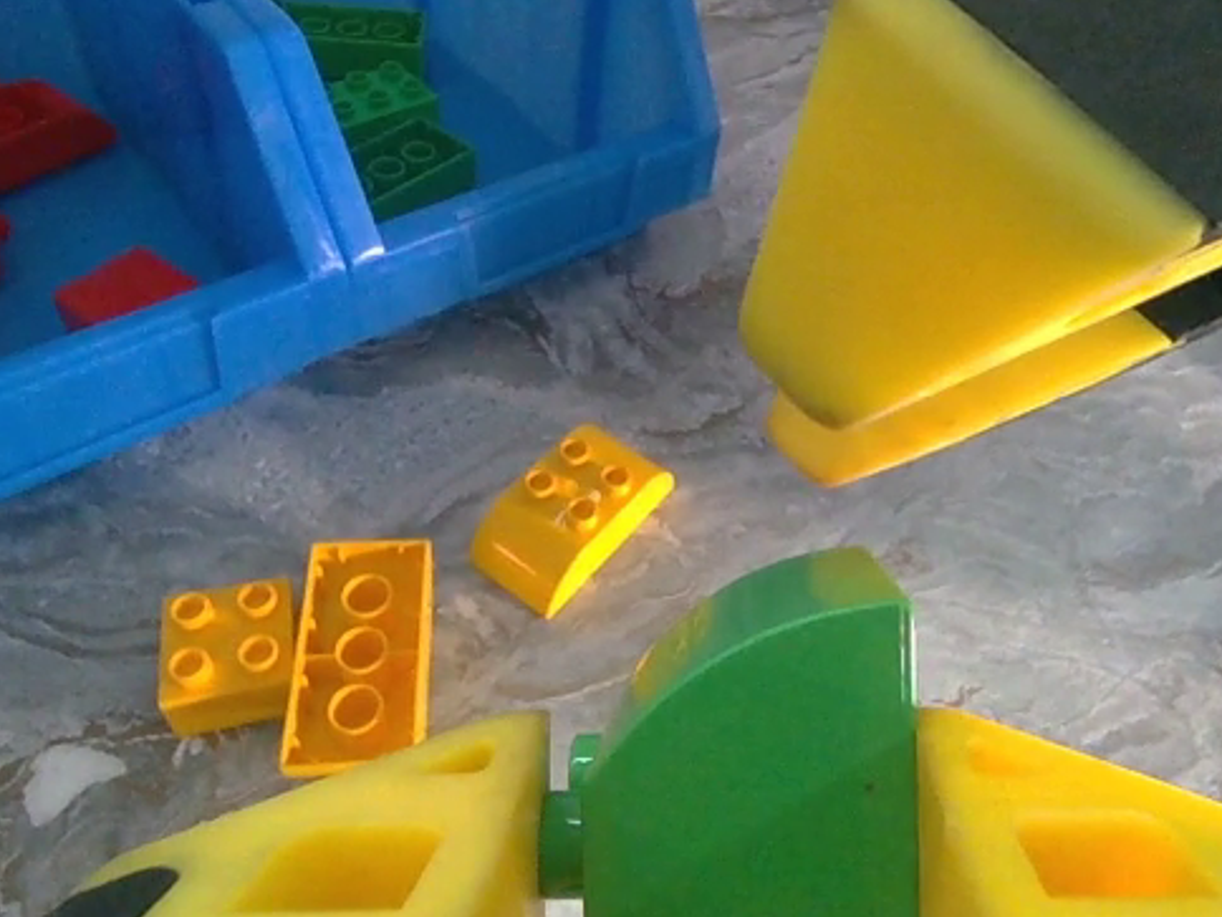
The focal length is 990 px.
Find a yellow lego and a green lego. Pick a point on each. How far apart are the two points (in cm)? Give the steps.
Yellow lego: pixel (554, 529), depth ~ 28.9 cm
Green lego: pixel (733, 832), depth ~ 8.3 cm
Gap in the image plane ~ 4.7 cm
Depth gap = 28.9 - 8.3 = 20.6 cm
Straight-line distance = sqrt(gap in the image plane**2 + depth gap**2) = sqrt(4.7**2 + 20.6**2) = 21.1 cm
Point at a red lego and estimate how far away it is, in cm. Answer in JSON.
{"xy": [137, 281], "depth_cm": 30.8}
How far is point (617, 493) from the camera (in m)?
0.30
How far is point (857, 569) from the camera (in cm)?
9.6
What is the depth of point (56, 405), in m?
0.26
